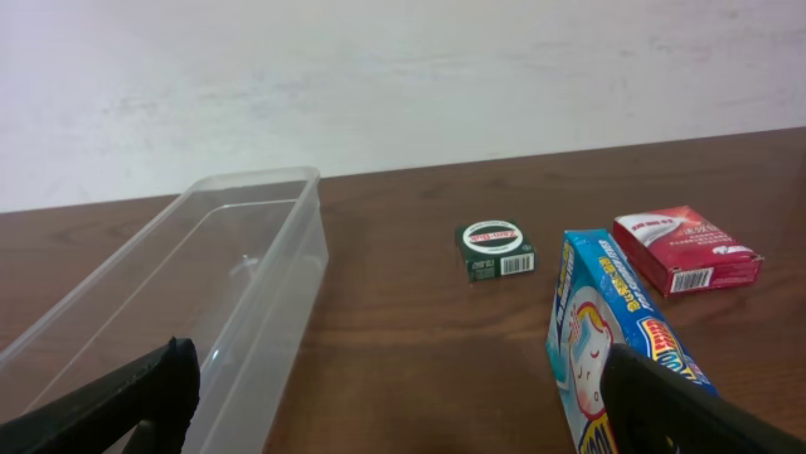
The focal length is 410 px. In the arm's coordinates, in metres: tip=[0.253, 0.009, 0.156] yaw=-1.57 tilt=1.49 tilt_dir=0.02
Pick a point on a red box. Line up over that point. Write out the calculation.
Red box: pixel (689, 257)
Going straight down, the gripper lands: below the picture
Offset right in the picture ≈ 0.203 m
Offset up in the picture ≈ 0.200 m
Picture right, in the arm's axes = (cos(yaw), sin(yaw)) = (cos(-1.57), sin(-1.57)) = (0.001, -1.000)
Picture up, in the arm's axes = (-sin(yaw), cos(yaw)) = (1.000, 0.001)
Move = offset right · picture right + offset up · picture up = 0.203 · (0.001, -1.000) + 0.200 · (1.000, 0.001) = (0.200, -0.203) m
Target = tip + move = (0.253, 0.009) + (0.200, -0.203) = (0.453, -0.194) m
Length of the move = √(0.200² + (-0.203)²) = 0.285 m
Lined up before moving (within 0.02 m)? 0.285 ≥ 0.02, so no
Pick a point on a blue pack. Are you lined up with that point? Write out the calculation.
Blue pack: pixel (606, 314)
Going straight down, the gripper lands: below the picture
Offset right in the picture ≈ 0.087 m
Offset up in the picture ≈ 0.083 m
Picture right, in the arm's axes = (cos(yaw), sin(yaw)) = (cos(-1.57), sin(-1.57)) = (0.001, -1.000)
Picture up, in the arm's axes = (-sin(yaw), cos(yaw)) = (1.000, 0.001)
Move = offset right · picture right + offset up · picture up = 0.087 · (0.001, -1.000) + 0.083 · (1.000, 0.001) = (0.083, -0.087) m
Target = tip + move = (0.253, 0.009) + (0.083, -0.087) = (0.336, -0.078) m
Length of the move = √(0.083² + (-0.087)²) = 0.120 m
Lined up (within 0.02 m)? 0.120 ≥ 0.02, so no
